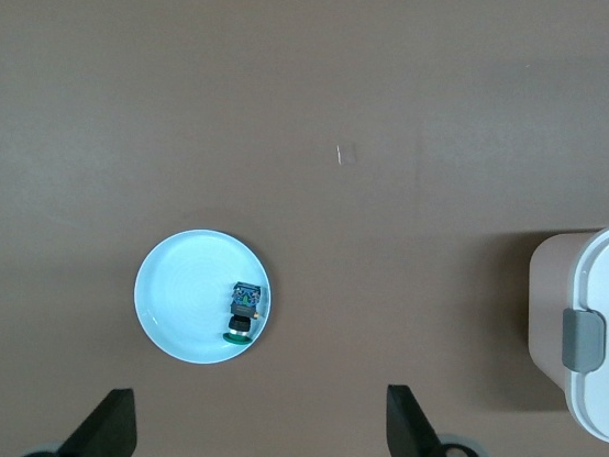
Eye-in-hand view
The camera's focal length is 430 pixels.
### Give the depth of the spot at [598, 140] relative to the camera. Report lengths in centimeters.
57.9 cm.

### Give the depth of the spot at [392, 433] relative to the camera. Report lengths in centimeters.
14.0 cm.

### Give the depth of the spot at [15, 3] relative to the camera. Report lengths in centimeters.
55.1 cm.

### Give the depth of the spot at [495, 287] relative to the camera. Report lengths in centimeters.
59.2 cm.

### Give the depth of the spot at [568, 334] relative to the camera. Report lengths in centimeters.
45.0 cm.

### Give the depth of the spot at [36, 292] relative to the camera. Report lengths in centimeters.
58.1 cm.

